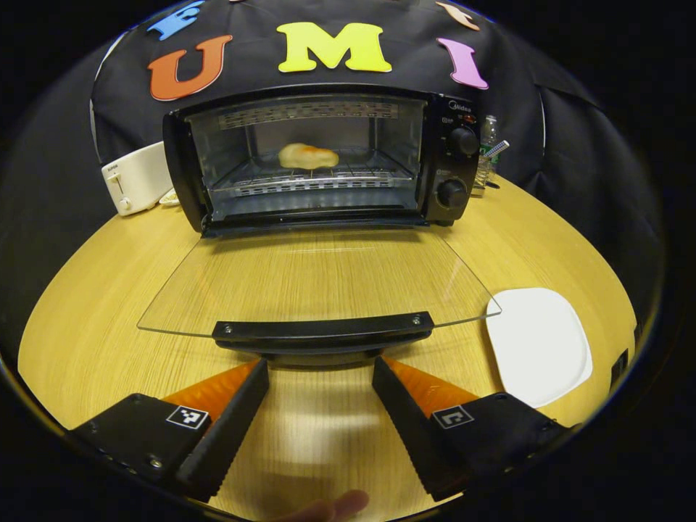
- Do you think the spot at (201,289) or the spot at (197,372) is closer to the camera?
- The spot at (197,372).
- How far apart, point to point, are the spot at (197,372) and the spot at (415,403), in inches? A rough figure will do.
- About 6 in.
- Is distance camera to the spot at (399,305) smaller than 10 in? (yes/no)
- Yes.
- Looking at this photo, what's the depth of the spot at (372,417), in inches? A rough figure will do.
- About 4 in.
